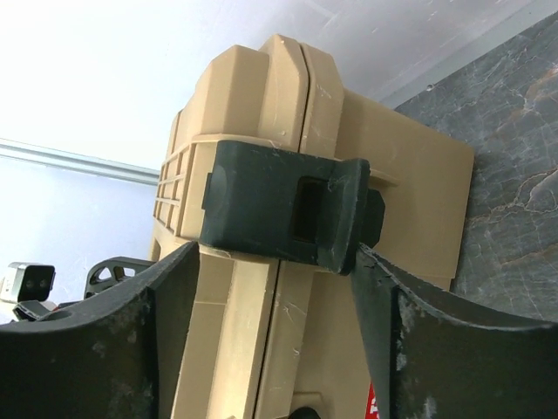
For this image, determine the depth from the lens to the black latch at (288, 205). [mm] 161 mm from the camera.
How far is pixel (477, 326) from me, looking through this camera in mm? Roughly 61 mm.
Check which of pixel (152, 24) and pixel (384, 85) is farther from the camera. It's pixel (384, 85).
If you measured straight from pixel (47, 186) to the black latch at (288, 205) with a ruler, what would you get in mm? Roughly 700 mm.
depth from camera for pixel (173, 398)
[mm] Approximately 116 mm.
